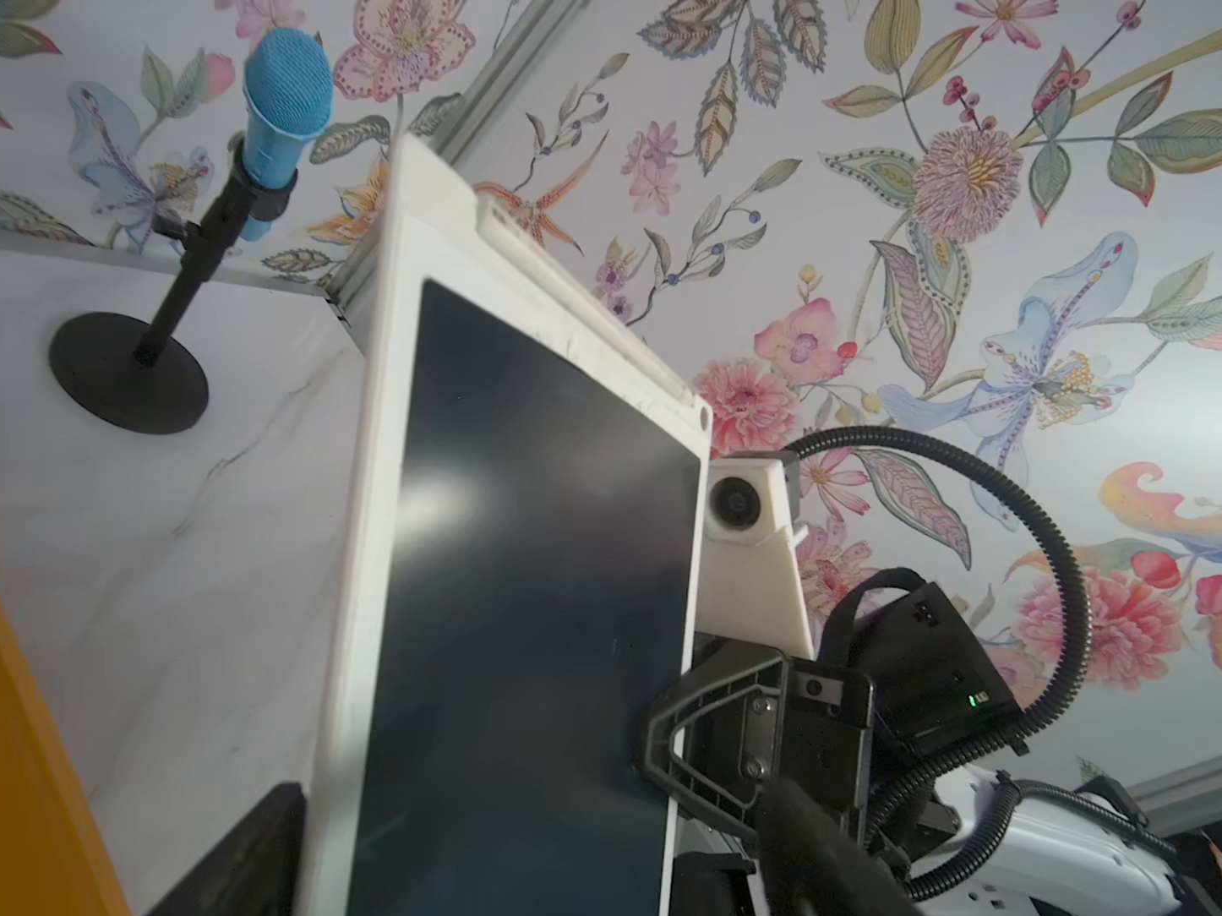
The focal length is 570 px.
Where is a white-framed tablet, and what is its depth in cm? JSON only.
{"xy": [492, 832], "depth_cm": 11.9}
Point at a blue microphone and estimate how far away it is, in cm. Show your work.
Pixel: (284, 75)
Edges: (248, 107), (330, 109)
Span in the image = √((330 - 248)² + (109 - 107)²) = 82 px
Actual span ≈ 4.5 cm
Distance from the camera = focal length × actual span / span in the image = 570 × 4.5 / 82 = 31.3 cm
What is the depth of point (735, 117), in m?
0.63
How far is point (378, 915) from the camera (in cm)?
9.5
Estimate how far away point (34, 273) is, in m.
0.46
